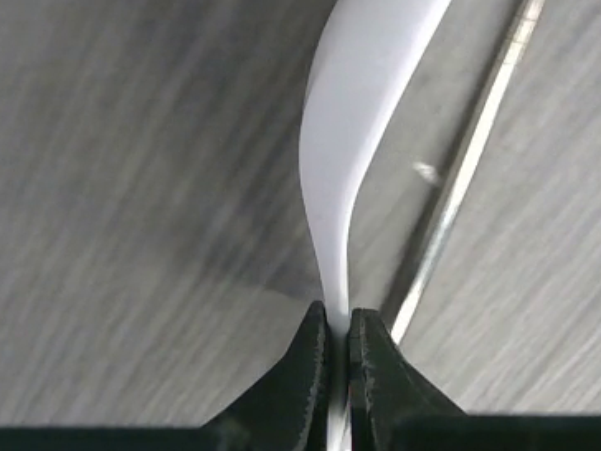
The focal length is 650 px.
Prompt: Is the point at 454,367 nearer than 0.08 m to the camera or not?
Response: No

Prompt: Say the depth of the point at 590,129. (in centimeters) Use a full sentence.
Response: In camera coordinates, the point at 590,129 has a depth of 14.5 cm.

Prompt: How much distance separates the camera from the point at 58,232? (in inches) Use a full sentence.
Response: From the viewpoint of this photo, the point at 58,232 is 5.6 in away.

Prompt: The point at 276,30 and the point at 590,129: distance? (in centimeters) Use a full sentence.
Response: The point at 276,30 and the point at 590,129 are 7.5 cm apart.

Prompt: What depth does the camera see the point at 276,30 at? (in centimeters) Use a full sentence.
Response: The z-distance from the camera to the point at 276,30 is 12.8 cm.

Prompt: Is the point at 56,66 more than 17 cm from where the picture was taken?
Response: No

